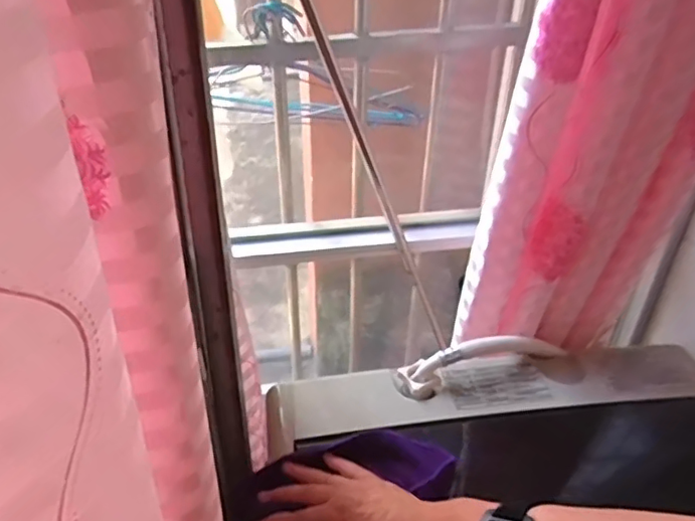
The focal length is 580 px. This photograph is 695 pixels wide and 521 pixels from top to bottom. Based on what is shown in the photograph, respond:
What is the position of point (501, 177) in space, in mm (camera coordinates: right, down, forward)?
(154, -83, 593)

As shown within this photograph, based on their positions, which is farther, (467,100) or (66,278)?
(467,100)

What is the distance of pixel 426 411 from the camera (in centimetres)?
59.1

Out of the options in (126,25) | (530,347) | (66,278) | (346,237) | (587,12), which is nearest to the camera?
(66,278)

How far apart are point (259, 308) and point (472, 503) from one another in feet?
5.580

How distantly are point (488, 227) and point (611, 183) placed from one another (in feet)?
0.403

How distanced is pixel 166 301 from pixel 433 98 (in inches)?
23.80

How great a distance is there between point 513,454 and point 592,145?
1.011ft

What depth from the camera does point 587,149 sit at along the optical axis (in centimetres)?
56.4

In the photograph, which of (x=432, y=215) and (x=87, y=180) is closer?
(x=87, y=180)

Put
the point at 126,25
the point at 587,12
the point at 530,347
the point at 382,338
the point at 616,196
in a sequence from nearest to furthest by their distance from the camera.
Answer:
the point at 126,25
the point at 587,12
the point at 616,196
the point at 530,347
the point at 382,338

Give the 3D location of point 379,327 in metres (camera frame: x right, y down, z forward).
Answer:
(0.085, 0.178, 1.558)

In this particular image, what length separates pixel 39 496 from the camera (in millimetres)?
173

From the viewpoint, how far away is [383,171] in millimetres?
1028

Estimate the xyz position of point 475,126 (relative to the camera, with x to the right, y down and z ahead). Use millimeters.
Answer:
(175, -185, 811)

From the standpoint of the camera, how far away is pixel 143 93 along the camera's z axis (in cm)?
25.9

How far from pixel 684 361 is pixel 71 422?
2.189 feet

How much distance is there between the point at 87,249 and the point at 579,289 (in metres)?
0.606

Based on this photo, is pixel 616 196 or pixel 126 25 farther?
pixel 616 196

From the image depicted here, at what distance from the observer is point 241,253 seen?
2.443 feet

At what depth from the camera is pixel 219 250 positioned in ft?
1.578

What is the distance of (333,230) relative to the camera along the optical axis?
0.784 m

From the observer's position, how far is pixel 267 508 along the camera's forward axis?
0.507 meters
